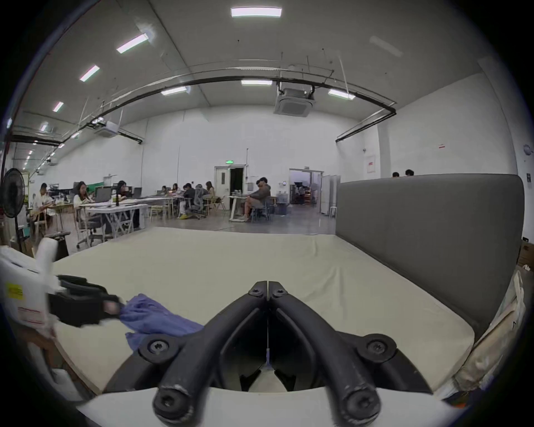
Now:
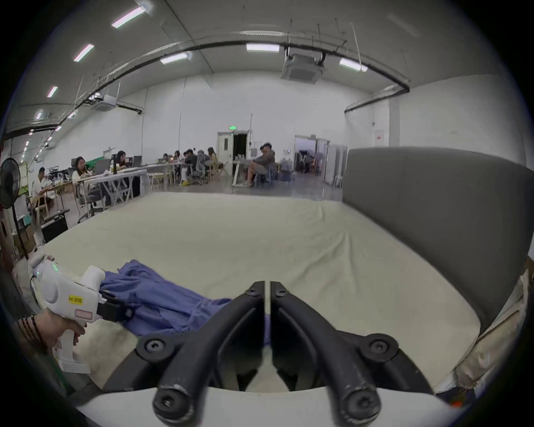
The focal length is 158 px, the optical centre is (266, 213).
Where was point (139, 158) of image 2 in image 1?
[139, 189]
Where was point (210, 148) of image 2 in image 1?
[208, 183]
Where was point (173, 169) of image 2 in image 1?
[171, 202]
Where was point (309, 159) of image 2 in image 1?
[304, 190]
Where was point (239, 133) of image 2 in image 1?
[235, 167]
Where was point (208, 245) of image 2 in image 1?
[209, 283]
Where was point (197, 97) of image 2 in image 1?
[195, 130]
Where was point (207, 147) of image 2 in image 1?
[206, 181]
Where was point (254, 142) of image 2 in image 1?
[250, 176]
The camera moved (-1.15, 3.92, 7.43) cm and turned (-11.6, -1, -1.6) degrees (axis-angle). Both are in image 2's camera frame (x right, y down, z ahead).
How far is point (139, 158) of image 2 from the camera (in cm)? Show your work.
Match in image 1: (139, 189)
Lens distortion: too large to triangulate
Depth by eye ~ 231.5 cm
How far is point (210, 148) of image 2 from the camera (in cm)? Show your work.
Match in image 1: (208, 183)
Lens distortion: too large to triangulate
Depth by eye ~ 530.7 cm
